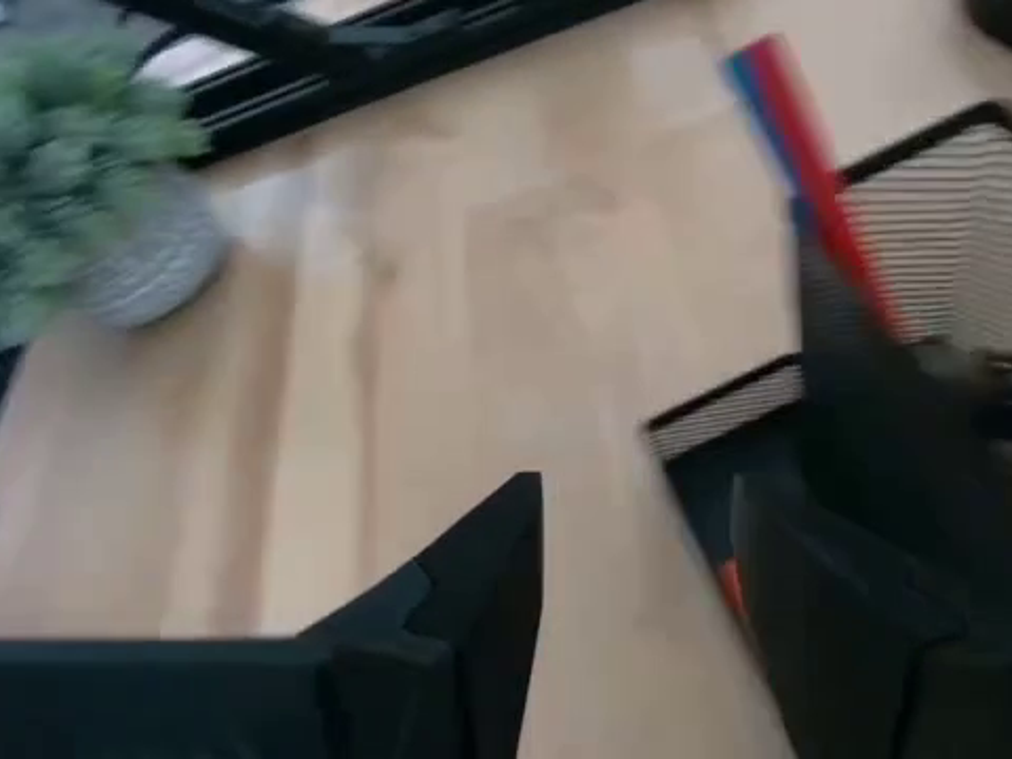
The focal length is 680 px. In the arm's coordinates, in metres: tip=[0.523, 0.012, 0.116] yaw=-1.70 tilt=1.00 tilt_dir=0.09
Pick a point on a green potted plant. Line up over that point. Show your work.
Green potted plant: at (36, 190)
Where the gripper would land: (727, 661)
Error right in the image ≈ -0.248 m
Error up in the image ≈ 0.178 m
Image right, in the arm's axes = (cos(yaw), sin(yaw)) = (cos(-1.70), sin(-1.70)) = (-0.129, -0.992)
Image up, in the arm's axes = (-sin(yaw), cos(yaw)) = (0.992, -0.129)
Move = error right × image right + error up × image up = -0.248 × (-0.129, -0.992) + 0.178 × (0.992, -0.129) = (0.209, 0.223) m
New position = tip + move = (0.523, 0.012) + (0.209, 0.223) = (0.732, 0.235) m
Length of the move = √(0.209² + 0.223²) = 0.306 m
Lined up to begin with (within 0.02 m)? 0.306 ≥ 0.02, so no
